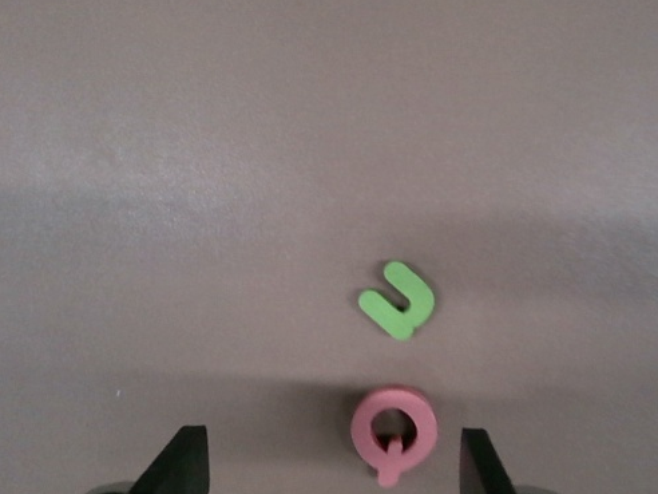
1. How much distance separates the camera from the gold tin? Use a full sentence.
I can't tell, because I don't see any gold tin.
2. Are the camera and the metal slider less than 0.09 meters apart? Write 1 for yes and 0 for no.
There isn't a metal slider in this view.
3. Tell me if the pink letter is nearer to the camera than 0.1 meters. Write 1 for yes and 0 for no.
0
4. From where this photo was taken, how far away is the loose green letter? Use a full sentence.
Measured from the camera, the loose green letter is 0.191 meters away.
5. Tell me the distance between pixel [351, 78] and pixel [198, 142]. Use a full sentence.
Measured in 3D, the distance from pixel [351, 78] to pixel [198, 142] is 0.063 meters.
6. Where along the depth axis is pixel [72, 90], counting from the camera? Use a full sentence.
The distance from the camera to pixel [72, 90] is 0.208 meters.
